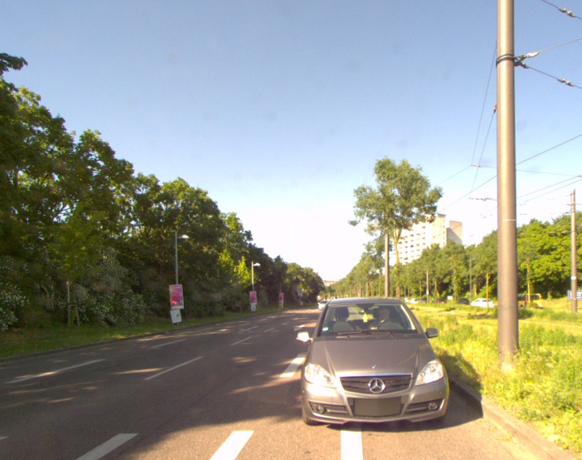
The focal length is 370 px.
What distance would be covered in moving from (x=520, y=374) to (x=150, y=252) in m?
28.7

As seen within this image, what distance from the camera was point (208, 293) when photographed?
43286 mm

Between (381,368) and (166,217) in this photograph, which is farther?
(166,217)

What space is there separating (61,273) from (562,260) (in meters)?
51.2

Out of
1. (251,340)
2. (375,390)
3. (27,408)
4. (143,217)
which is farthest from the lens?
(143,217)

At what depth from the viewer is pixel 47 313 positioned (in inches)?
814

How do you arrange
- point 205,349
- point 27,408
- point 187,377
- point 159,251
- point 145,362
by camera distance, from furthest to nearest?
point 159,251, point 205,349, point 145,362, point 187,377, point 27,408

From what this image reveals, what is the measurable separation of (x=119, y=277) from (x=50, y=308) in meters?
6.71

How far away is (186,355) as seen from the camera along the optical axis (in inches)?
477

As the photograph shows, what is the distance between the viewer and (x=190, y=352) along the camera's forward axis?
12837 mm

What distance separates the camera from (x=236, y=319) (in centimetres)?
3456

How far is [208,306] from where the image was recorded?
35.0 metres

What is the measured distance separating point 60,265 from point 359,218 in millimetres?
16590

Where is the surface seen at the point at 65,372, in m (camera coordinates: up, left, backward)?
(-3.78, 5.89, -10.02)

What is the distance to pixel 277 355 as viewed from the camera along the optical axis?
11.2 m

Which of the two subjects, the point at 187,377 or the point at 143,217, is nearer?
the point at 187,377

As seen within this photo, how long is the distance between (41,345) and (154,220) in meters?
14.4

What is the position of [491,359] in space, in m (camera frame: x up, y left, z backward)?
(-2.62, -4.14, -6.98)

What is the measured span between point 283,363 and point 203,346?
592 centimetres

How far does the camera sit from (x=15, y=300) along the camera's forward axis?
1667cm

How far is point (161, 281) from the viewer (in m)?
30.5

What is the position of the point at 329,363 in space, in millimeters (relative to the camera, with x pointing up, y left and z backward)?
(-1587, -461, -4277)

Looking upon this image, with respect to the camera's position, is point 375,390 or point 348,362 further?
point 348,362
